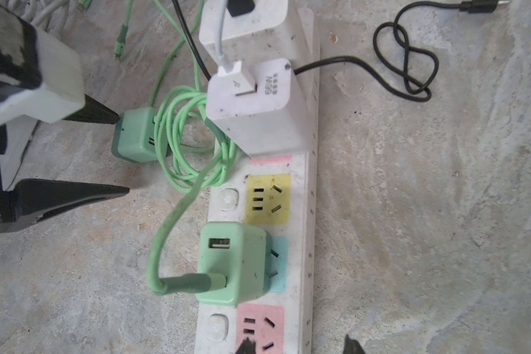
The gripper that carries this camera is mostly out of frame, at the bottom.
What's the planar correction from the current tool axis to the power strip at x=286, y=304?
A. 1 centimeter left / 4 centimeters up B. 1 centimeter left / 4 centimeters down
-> B.
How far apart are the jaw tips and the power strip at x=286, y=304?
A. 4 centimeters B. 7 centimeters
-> B.
